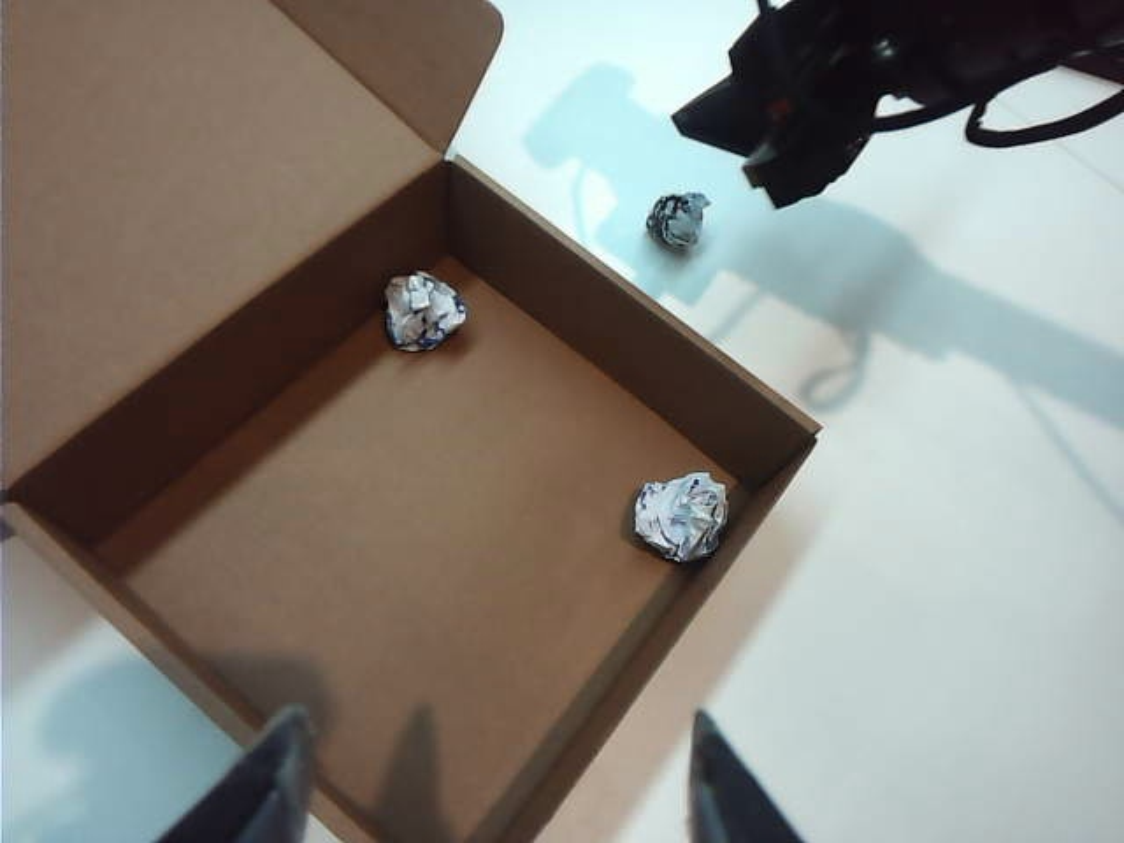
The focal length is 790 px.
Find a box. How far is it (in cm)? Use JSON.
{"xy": [334, 522], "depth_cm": 31.5}
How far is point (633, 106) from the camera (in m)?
0.441
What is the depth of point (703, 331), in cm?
38.6
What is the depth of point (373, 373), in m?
0.345
